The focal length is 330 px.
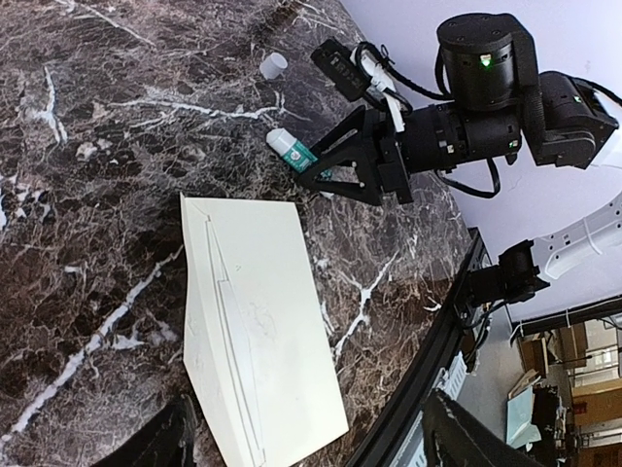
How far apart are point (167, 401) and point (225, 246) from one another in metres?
0.120

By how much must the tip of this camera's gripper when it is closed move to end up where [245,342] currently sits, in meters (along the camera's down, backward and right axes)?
(0.024, -0.138, -0.044)

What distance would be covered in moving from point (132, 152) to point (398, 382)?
0.348 meters

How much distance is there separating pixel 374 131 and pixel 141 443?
0.261 m

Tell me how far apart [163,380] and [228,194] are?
15.2cm

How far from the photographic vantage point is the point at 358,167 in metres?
0.272

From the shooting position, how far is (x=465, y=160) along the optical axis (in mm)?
260

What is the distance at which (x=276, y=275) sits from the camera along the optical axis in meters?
0.271

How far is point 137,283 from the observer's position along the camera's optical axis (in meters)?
0.194

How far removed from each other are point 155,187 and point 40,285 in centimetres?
10.7

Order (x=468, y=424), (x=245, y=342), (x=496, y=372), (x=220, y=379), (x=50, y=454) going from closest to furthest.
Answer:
(x=468, y=424) < (x=50, y=454) < (x=220, y=379) < (x=245, y=342) < (x=496, y=372)

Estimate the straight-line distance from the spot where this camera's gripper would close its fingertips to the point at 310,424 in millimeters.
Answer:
183

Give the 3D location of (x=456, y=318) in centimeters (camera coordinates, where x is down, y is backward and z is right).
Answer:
(13.2, -47.7, 24.2)

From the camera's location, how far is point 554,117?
0.673ft

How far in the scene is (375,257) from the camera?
1.244 feet

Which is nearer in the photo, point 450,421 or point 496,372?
point 450,421

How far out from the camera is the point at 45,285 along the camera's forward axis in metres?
0.153

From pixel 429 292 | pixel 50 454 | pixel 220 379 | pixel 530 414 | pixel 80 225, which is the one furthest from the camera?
pixel 530 414

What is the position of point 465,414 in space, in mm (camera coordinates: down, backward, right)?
(47, -72, 42)

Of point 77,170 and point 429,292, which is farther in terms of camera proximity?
point 429,292

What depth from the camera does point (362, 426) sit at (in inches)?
11.20

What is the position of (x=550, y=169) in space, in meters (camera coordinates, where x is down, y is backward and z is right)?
(-0.136, -0.555, 0.518)

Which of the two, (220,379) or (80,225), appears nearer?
(80,225)

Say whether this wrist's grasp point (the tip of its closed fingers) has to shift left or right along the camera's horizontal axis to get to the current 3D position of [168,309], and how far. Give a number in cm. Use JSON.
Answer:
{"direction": "left", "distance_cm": 9.1}

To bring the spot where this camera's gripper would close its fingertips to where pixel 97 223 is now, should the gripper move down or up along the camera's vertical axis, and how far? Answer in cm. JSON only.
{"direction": "up", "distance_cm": 6.1}

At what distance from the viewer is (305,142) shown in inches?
14.03

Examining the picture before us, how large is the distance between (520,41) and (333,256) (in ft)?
0.829
